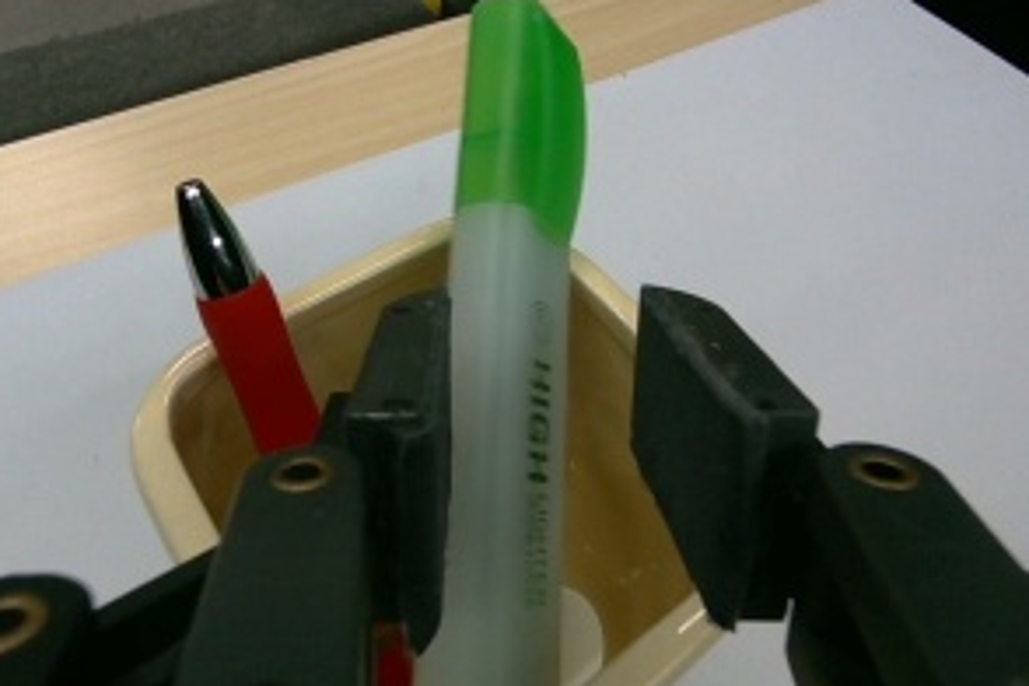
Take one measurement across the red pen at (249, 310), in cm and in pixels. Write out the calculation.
Real span ≈ 1.0 cm
Opposite edges: (208, 328), (276, 300)
Span in pixels = sqrt((276 - 208)^2 + (328 - 300)^2) = 74 px
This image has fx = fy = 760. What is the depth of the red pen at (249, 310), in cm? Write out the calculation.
Depth = focal length * real span / span in pixels = 760 * 1.0 / 74 = 10.3 cm
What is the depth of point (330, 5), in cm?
158.8
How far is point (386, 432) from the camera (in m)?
0.071
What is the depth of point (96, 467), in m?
0.225
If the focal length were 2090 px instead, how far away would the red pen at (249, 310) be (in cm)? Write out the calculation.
Depth = focal length * real span / span in pixels = 2090 * 1.0 / 74 = 28.2 cm
